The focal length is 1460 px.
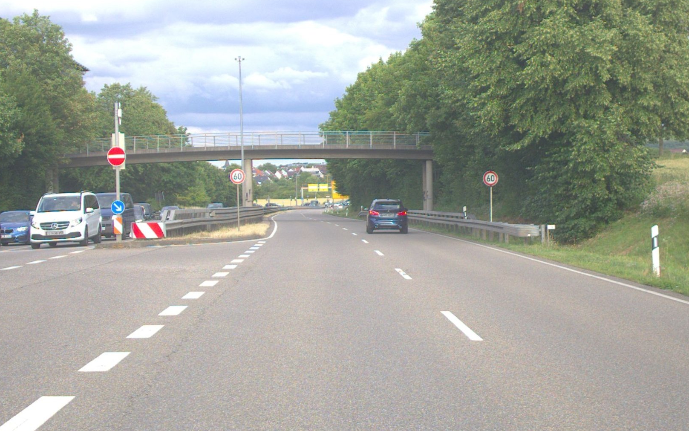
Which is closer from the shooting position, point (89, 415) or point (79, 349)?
point (89, 415)

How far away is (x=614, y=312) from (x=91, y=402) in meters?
10.3

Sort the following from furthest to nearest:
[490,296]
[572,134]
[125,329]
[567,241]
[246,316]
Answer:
[572,134] > [567,241] > [490,296] > [246,316] > [125,329]

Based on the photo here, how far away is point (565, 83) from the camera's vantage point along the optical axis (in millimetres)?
49228

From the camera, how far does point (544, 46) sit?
4914 cm

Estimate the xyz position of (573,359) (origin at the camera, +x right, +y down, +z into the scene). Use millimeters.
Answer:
(2184, 1360, 13951)

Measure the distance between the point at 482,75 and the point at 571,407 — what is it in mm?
40575

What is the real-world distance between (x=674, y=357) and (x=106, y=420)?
20.6ft

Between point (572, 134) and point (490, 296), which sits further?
point (572, 134)

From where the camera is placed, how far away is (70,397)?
11046 millimetres

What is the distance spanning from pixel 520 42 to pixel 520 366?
38.0 metres

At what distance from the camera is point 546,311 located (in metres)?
19.7

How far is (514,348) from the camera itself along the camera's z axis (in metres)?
15.0

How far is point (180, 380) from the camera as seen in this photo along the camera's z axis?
12.0 m

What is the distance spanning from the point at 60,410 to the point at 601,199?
4079 cm

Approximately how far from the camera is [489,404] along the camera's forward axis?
10732 mm

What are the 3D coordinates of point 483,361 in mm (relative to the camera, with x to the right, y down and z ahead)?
(1307, 1360, 13694)

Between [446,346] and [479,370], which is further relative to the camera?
[446,346]

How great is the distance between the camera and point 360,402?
1090 centimetres

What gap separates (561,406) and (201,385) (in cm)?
291

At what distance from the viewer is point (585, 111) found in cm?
4959

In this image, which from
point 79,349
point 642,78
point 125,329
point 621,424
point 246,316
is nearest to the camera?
point 621,424

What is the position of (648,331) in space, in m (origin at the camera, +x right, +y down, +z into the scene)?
(3.52, 1.32, 16.90)
